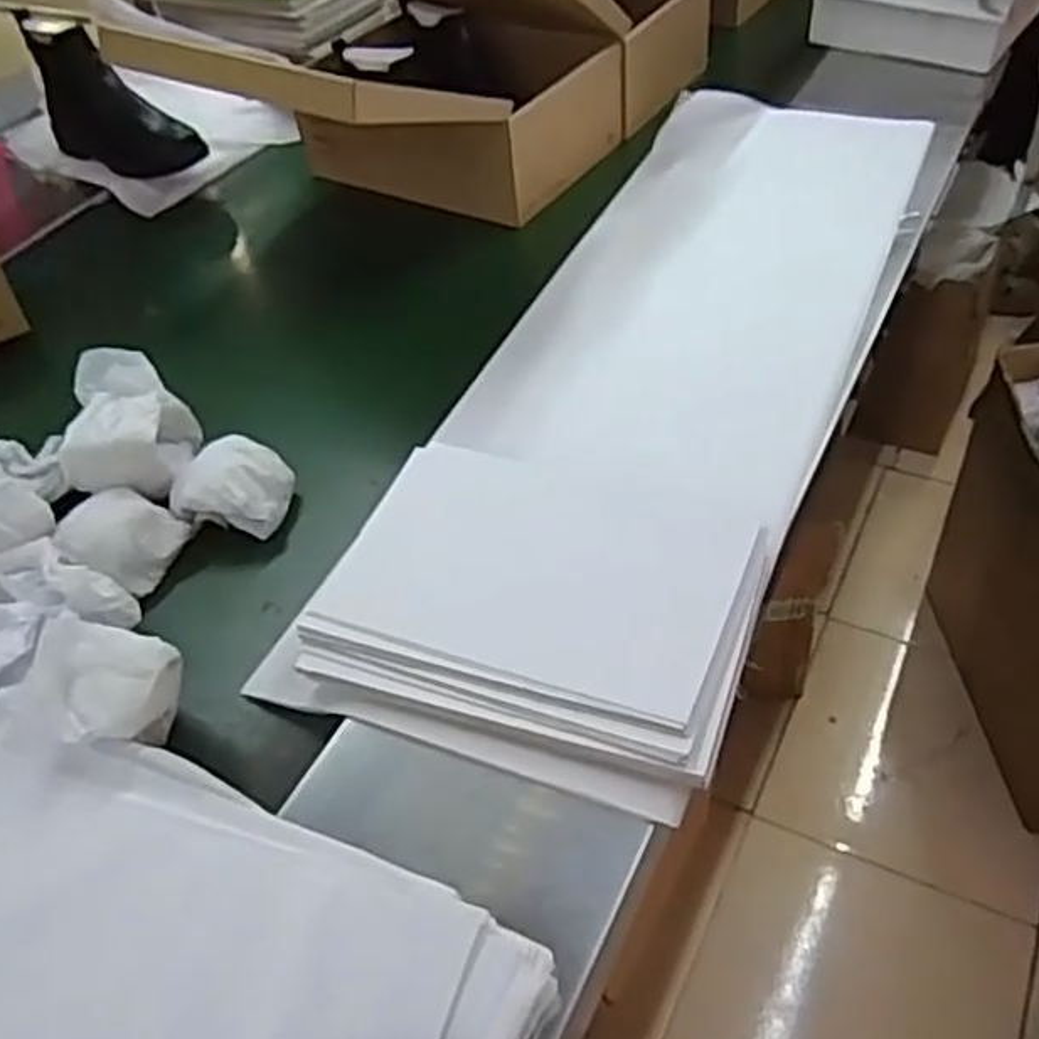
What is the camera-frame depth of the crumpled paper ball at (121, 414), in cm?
86.2
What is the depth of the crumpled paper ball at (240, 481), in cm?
83.7
